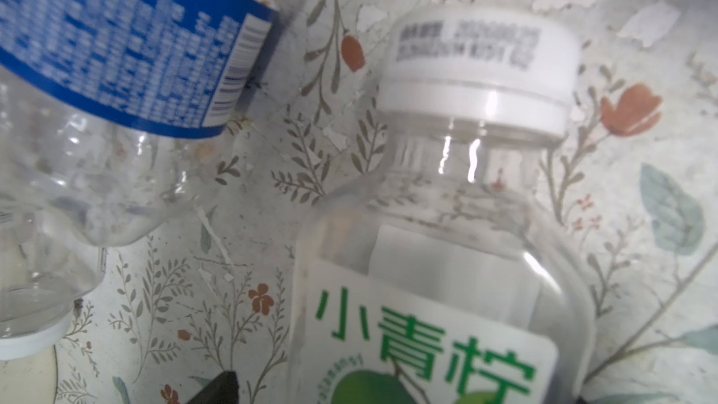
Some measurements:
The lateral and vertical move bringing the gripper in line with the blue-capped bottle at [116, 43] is 2 inches to the left and 4 inches up.
